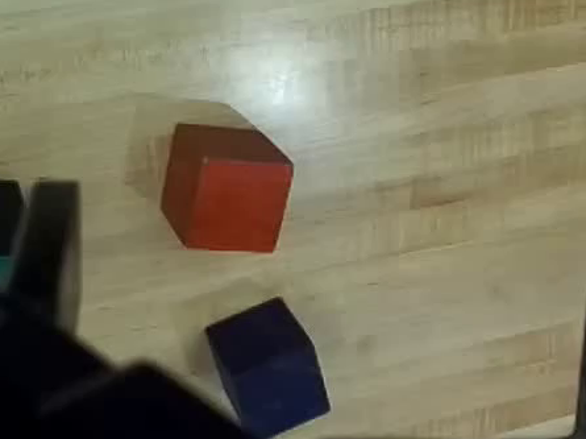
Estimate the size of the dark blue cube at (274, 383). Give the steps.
True span ≈ 6.9 cm
Endpoints: (244, 311), (293, 427)
Span in the image = √((293 − 244)² + (427 − 311)²) = 126 px
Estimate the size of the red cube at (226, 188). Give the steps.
True span ≈ 6.6 cm
Endpoints: (164, 183), (288, 194)
Span in the image = √((288 − 164)² + (194 − 183)²) = 124 px
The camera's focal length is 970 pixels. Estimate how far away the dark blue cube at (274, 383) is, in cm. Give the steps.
Depth = focal length × true span ÷ span in the image = 970 × 6.9 ÷ 126 = 53.1 cm
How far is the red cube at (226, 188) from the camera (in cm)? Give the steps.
Depth = focal length × true span ÷ span in the image = 970 × 6.6 ÷ 124 = 51.6 cm
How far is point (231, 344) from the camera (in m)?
0.552
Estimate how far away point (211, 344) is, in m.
0.561
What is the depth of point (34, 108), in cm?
49.3
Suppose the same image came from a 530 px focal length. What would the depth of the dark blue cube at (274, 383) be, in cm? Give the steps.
Depth = focal length × true span ÷ span in the image = 530 × 6.9 ÷ 126 = 29.0 cm
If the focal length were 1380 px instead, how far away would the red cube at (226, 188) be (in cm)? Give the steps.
Depth = focal length × true span ÷ span in the image = 1380 × 6.6 ÷ 124 = 73.5 cm
